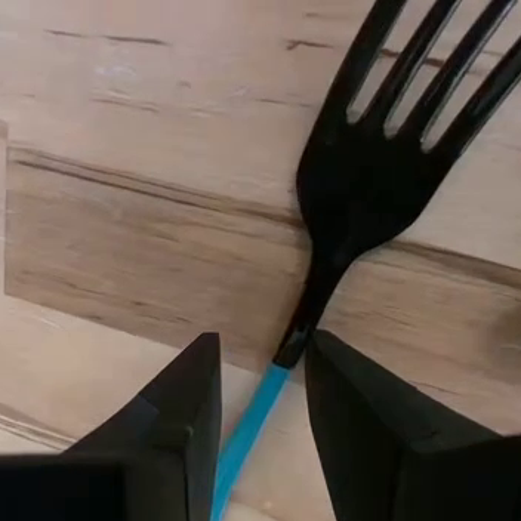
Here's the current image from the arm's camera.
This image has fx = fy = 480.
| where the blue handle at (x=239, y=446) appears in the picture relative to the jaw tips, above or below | below |
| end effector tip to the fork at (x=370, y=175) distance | 4.5 centimeters |
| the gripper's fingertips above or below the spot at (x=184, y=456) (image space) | above |
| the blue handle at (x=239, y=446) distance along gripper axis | 0.7 centimeters |
